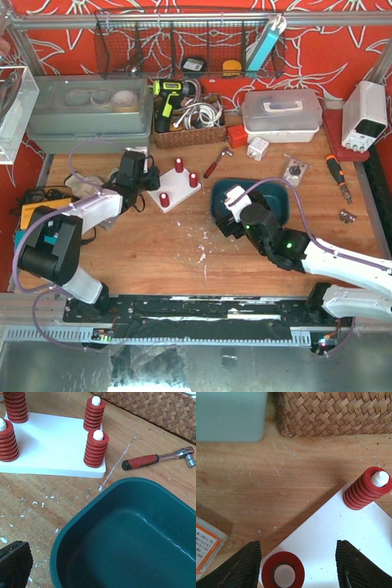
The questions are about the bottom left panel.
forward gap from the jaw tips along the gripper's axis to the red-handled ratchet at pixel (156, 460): 0.265 metres
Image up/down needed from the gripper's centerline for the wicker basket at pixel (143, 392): Up
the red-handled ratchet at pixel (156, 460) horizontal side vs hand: Right
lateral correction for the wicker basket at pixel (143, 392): Right
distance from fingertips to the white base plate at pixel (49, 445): 0.264 metres
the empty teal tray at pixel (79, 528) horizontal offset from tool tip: Left 0.053 metres
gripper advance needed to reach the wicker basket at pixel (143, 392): 0.361 metres
